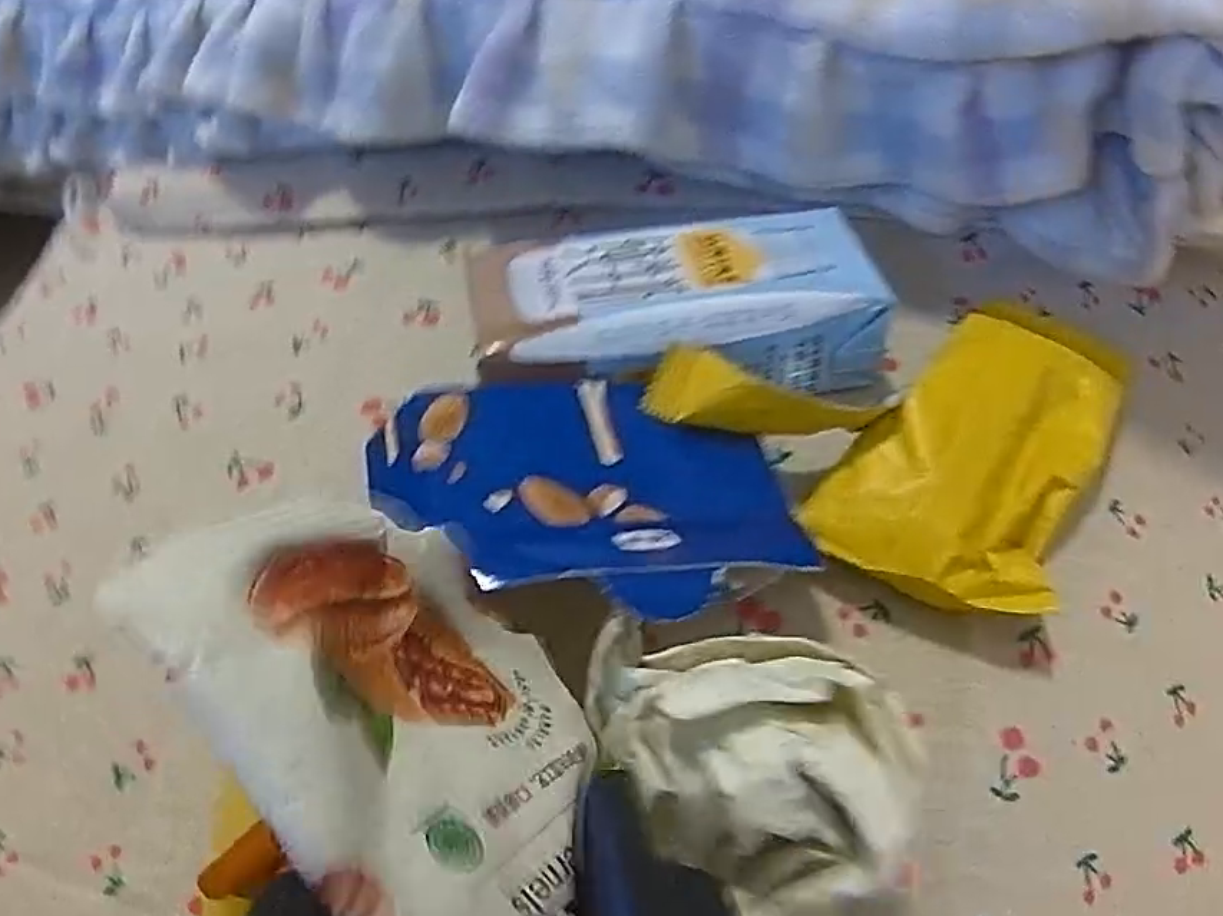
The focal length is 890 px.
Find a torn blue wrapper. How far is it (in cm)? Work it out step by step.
Position in the image: (574, 486)
Opposite edges: (361, 448), (806, 534)
Size in the image = √((806 − 361)² + (534 − 448)²) = 453 px
True size ≈ 11.5 cm
Distance = focal length × true size / size in the image = 890 × 11.5 / 453 = 22.6 cm
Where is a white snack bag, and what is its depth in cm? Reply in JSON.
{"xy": [373, 716], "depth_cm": 10.4}
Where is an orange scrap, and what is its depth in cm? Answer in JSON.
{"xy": [244, 859], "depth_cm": 15.5}
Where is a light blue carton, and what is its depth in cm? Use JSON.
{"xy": [703, 293], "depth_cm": 22.6}
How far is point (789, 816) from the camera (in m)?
0.134
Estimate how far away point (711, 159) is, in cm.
25.5
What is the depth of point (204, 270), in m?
0.329
